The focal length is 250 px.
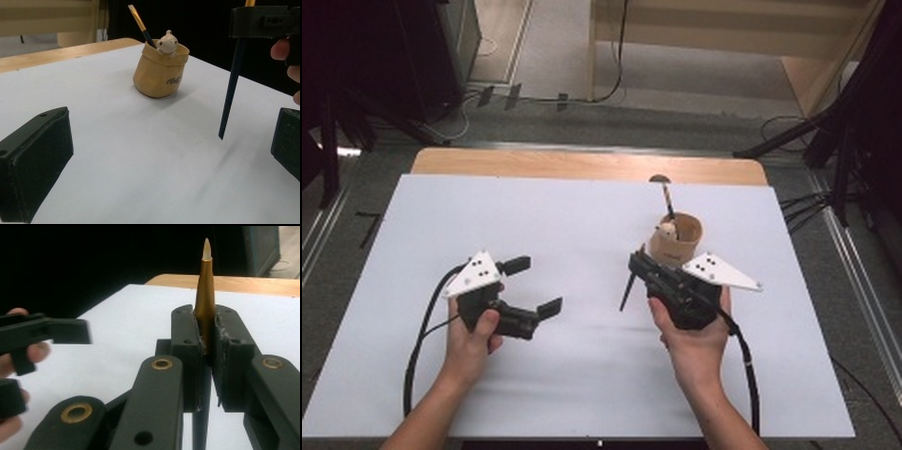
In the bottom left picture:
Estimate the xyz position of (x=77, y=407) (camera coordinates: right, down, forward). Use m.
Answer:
(-0.017, 0.017, 0.064)

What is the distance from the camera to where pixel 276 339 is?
0.968ft

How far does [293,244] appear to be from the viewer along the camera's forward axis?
7.266 ft

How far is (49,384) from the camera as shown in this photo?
388 mm

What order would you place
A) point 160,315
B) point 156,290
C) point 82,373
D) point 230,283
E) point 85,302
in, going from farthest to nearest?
point 85,302, point 156,290, point 230,283, point 160,315, point 82,373

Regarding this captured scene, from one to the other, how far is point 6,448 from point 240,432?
26.7 cm

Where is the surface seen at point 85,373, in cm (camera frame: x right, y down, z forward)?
(-9.4, 5.2, 38.1)

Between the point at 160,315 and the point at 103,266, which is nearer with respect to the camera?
the point at 160,315

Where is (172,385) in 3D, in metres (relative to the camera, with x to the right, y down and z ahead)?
(0.006, 0.012, 0.065)

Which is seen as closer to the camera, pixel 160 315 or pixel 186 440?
pixel 186 440

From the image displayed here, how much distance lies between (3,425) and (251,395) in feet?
0.727

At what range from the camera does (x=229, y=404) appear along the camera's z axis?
0.083 meters

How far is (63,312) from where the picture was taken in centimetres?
120.2

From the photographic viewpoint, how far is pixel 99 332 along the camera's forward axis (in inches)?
18.55

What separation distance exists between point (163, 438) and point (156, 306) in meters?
0.440

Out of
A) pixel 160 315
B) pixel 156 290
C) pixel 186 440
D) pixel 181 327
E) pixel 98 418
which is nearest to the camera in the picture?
pixel 98 418

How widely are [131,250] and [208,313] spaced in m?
1.448

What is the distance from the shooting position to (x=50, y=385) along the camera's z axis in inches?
15.16

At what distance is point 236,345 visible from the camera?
3.02 inches

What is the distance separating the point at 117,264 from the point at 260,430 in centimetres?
140.3

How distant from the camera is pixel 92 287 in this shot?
1303mm

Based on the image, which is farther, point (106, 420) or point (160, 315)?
point (160, 315)

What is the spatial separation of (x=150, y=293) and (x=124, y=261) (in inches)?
37.51
